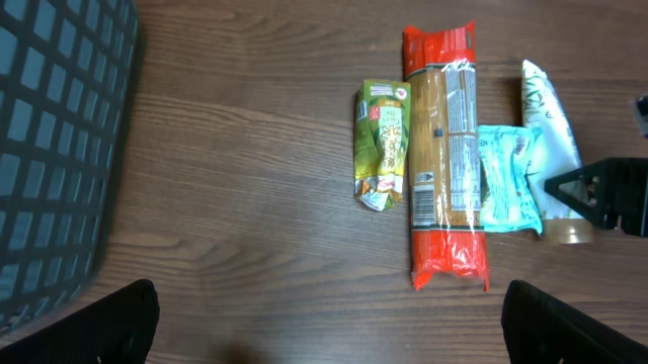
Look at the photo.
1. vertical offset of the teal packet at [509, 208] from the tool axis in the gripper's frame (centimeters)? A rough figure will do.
You'd move 11 centimetres down.
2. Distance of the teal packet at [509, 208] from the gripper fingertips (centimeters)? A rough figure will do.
34 centimetres, roughly.
